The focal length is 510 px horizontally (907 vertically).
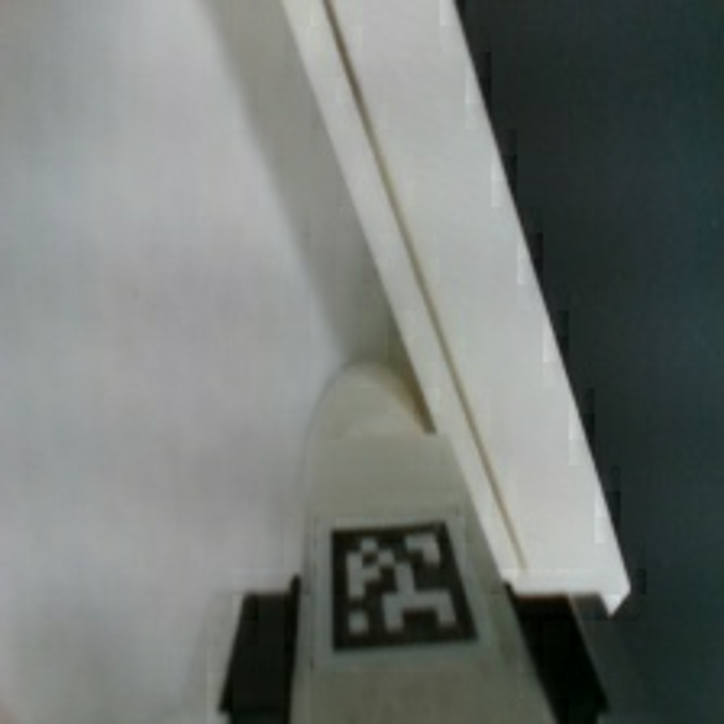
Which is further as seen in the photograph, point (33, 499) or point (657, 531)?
point (657, 531)

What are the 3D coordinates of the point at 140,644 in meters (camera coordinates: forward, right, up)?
(0.142, -0.063, -0.045)

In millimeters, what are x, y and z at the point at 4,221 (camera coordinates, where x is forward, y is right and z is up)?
(122, -87, 18)

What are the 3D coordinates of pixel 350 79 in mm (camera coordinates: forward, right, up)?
(102, -3, 31)

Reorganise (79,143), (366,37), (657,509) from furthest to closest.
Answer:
(657,509), (79,143), (366,37)

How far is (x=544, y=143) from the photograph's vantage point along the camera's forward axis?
137 millimetres

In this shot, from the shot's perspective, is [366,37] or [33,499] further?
[33,499]

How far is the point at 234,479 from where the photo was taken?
0.138m

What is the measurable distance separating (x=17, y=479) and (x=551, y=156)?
148 millimetres

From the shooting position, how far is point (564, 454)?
119 mm

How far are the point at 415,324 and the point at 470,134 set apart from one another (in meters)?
0.025

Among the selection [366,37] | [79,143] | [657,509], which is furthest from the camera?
[657,509]

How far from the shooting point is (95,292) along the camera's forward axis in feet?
0.417

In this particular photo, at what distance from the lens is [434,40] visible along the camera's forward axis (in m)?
0.102

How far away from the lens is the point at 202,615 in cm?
14.3

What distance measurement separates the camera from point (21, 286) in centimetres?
12.5

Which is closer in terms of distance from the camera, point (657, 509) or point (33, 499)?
point (33, 499)

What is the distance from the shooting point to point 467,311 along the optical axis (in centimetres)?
11.1

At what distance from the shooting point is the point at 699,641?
16.7 cm

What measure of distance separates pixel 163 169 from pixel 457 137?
0.233 feet

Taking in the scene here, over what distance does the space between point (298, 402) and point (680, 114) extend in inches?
4.45

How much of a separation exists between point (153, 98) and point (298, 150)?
0.114 ft
